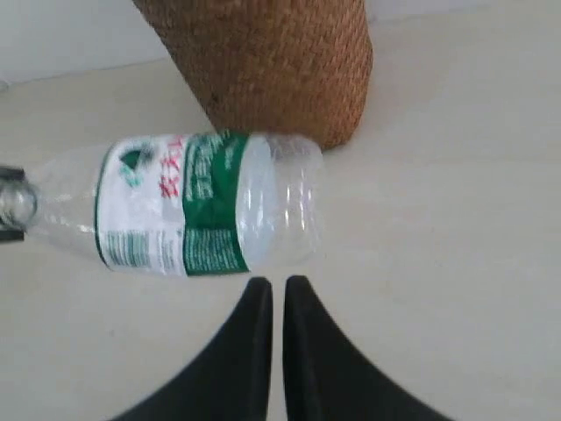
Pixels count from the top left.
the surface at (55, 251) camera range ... 22.2 inches
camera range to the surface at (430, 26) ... 21.8 inches
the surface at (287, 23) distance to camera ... 14.5 inches
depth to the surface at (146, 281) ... 18.7 inches
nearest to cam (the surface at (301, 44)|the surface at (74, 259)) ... the surface at (301, 44)
